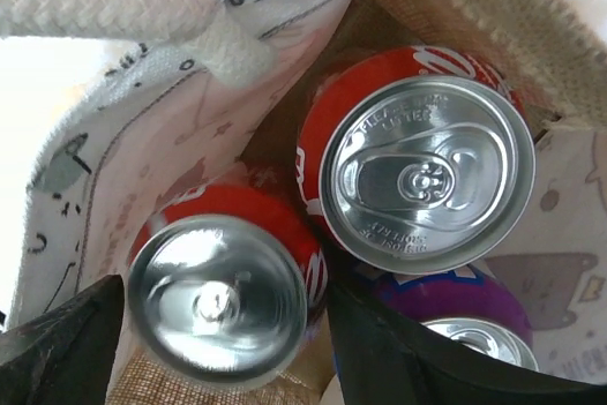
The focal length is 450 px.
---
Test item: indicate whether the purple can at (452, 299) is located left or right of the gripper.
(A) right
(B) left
(A) right

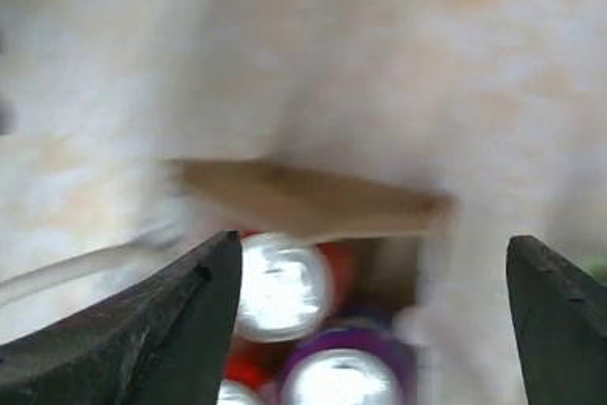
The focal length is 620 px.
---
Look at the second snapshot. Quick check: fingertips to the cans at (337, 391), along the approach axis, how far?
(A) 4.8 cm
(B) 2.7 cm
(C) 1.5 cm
(B) 2.7 cm

